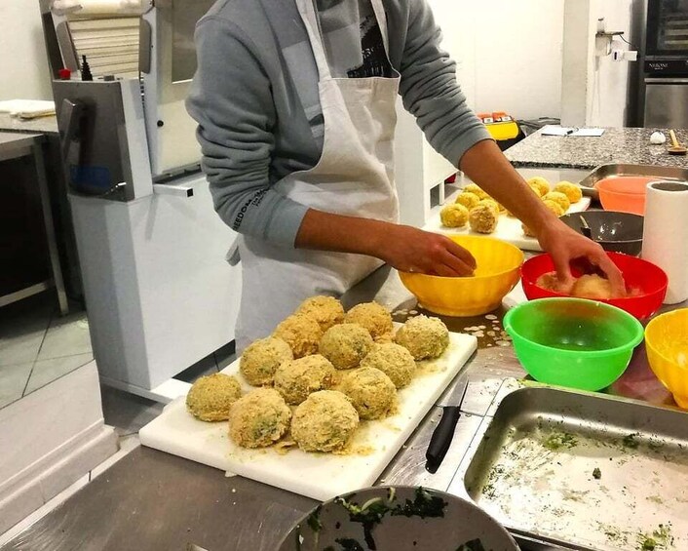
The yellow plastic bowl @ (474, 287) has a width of 0.21 meters.
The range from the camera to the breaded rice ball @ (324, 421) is 1.52 meters.
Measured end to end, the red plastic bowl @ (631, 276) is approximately 0.27 meters.
